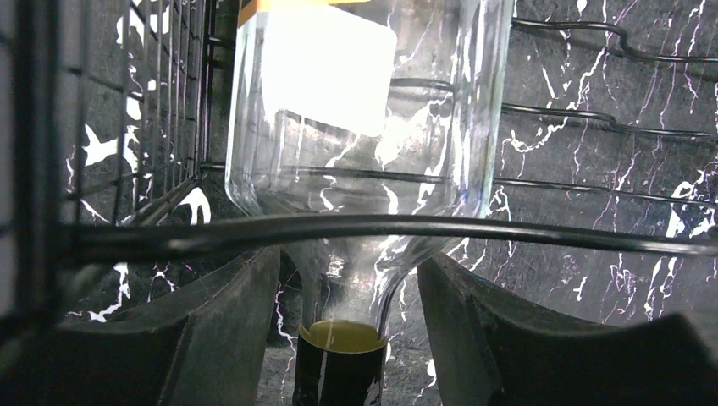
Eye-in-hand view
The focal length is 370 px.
Does the camera see the surface at column 622, row 267 at a greater distance than the surface at column 193, row 27? Reply YES or NO.
YES.

Does the camera see the surface at column 564, row 79 at a greater distance than the surface at column 417, row 146? Reply YES or NO.
YES.

Does the camera see the surface at column 383, row 125 at a greater distance than the surface at column 215, row 33? Reply YES or NO.
YES.

Please tell me the depth of the surface at column 663, row 326 as seen from the camera. Answer in cm.
3.4 centimetres.

How far is the surface at column 417, row 146 located from the surface at column 564, row 79 in cm?
9.7 centimetres.

Could you tell me how far apart the surface at column 383, row 125 and the surface at column 622, row 267 really are in cm?
19.5 centimetres.

